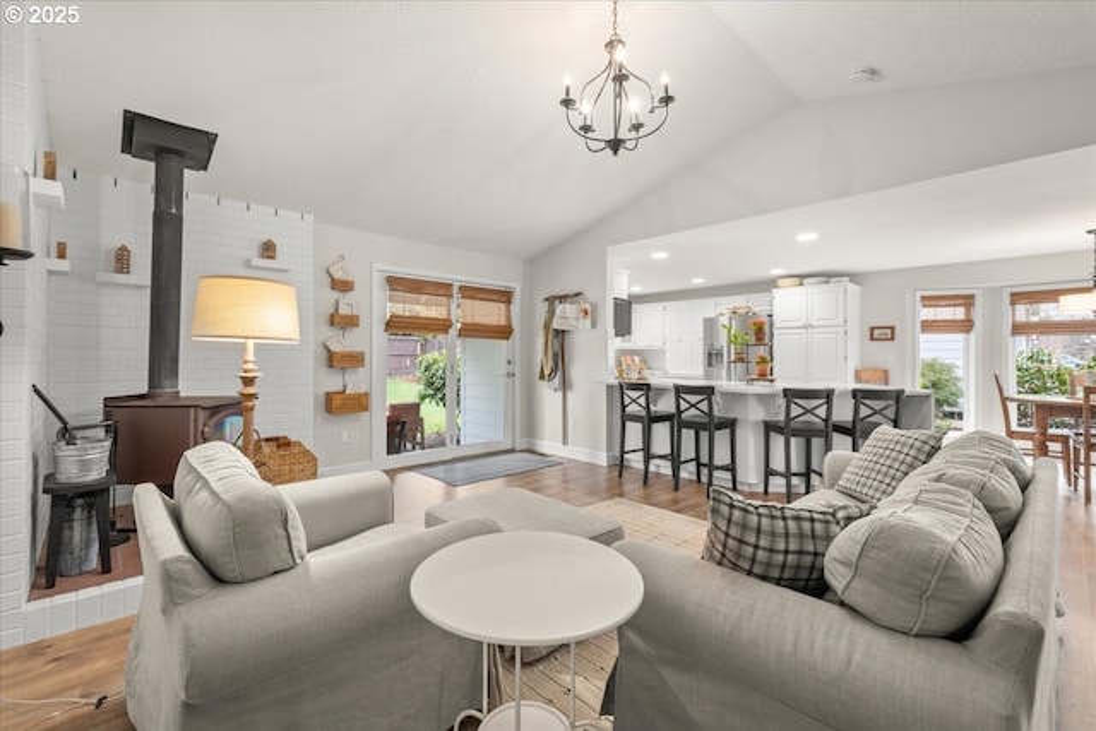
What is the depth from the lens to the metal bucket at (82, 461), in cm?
225.4
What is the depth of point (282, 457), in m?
3.07
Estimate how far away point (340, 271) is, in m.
4.63
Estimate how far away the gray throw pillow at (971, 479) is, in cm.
144.1
